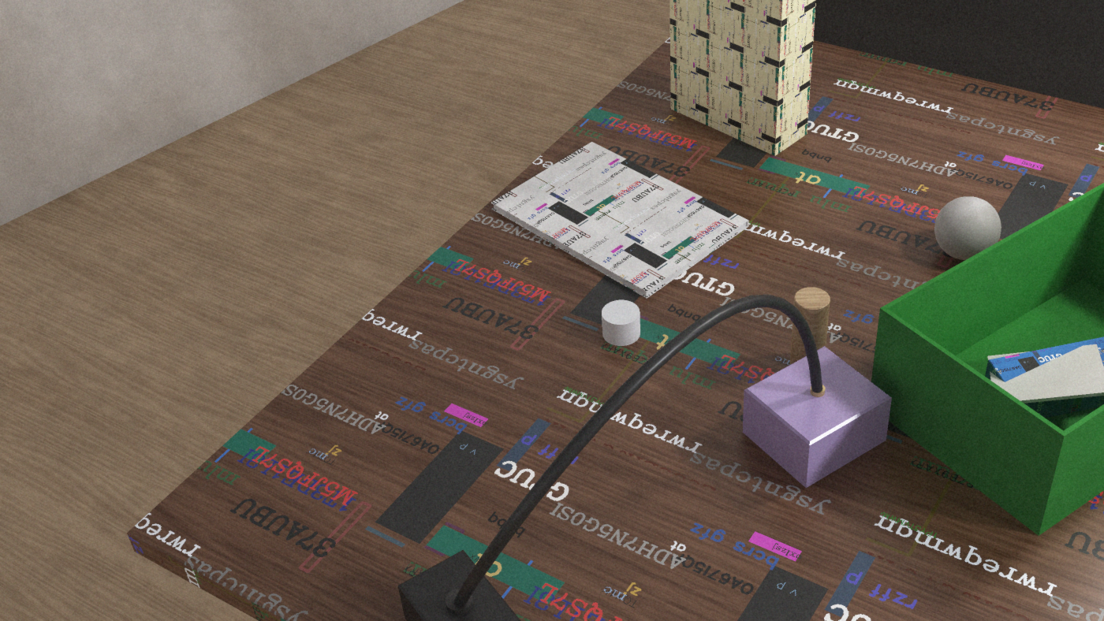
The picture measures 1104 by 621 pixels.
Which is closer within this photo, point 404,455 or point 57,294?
point 404,455

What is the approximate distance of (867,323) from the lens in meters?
1.35

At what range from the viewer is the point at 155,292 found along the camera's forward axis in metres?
2.92

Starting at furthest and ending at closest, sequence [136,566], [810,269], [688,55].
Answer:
[136,566]
[688,55]
[810,269]

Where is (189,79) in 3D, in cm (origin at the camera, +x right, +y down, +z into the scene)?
(-90.3, -57.5, 334.5)

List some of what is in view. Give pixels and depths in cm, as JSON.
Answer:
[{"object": "ball", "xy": [967, 227], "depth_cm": 137.1}, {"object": "book", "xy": [620, 217], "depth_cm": 149.7}]

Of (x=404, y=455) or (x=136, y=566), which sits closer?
(x=404, y=455)

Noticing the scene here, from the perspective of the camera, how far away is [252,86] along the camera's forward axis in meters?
3.49

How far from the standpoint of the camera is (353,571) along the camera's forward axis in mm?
1151

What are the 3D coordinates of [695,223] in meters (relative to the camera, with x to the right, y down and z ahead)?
(0.159, -0.096, 1.480)

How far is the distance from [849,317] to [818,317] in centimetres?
11.8

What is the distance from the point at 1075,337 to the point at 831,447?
31.2cm

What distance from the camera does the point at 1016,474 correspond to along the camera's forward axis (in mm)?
1123

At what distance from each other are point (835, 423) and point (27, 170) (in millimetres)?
2504

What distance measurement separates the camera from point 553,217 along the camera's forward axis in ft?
4.94

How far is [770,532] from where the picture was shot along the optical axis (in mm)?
1154

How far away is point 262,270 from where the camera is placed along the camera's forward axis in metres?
2.96

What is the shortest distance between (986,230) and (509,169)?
1921 millimetres
